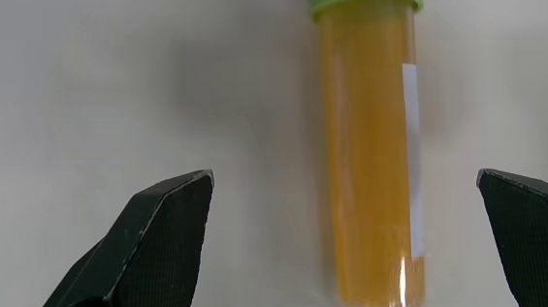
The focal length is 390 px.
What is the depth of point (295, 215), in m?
0.134
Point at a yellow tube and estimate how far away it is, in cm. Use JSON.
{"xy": [374, 157], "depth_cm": 11.3}
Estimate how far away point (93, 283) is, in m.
0.057
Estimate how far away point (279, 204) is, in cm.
13.3
